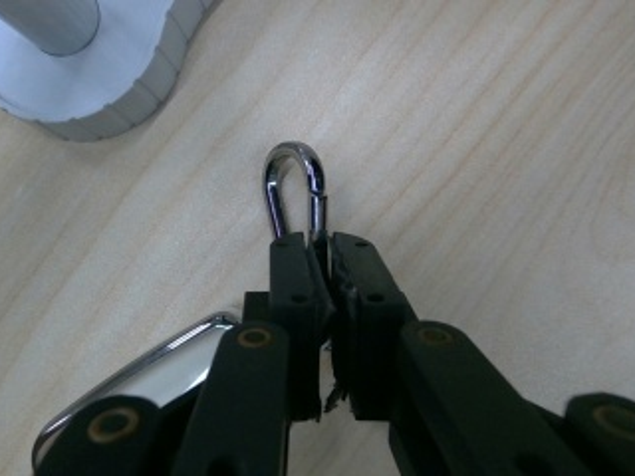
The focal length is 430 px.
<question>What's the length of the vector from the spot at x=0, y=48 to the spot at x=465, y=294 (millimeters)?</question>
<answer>141 mm</answer>
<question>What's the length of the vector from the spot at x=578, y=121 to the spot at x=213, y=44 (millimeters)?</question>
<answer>100 mm</answer>
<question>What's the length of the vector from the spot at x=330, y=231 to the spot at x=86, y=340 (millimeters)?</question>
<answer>79 mm</answer>
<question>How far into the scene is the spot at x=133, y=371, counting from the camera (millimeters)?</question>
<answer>92 mm</answer>
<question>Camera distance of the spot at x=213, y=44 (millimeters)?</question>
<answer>119 mm</answer>
